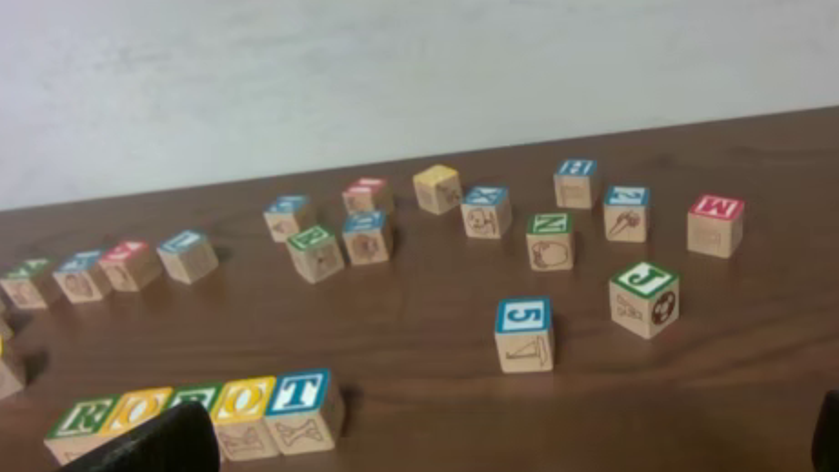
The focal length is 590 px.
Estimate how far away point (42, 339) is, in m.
0.446
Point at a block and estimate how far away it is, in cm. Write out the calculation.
Position in the image: (645, 287)
Opposite edges: (644, 263), (644, 338)
Size in pixels = 338 - 263 = 75 px
Real size ≈ 4.4 cm
Distance = focal length * real size / size in pixels = 590 * 4.4 / 75 = 34.6 cm
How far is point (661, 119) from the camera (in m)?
0.612
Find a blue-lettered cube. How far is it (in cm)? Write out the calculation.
Position in the image: (304, 410)
Opposite edges: (305, 372), (305, 451)
Size in pixels = 451 - 372 = 79 px
Real size ≈ 4.0 cm
Distance = focal length * real size / size in pixels = 590 * 4.0 / 79 = 29.9 cm
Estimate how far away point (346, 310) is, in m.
0.416
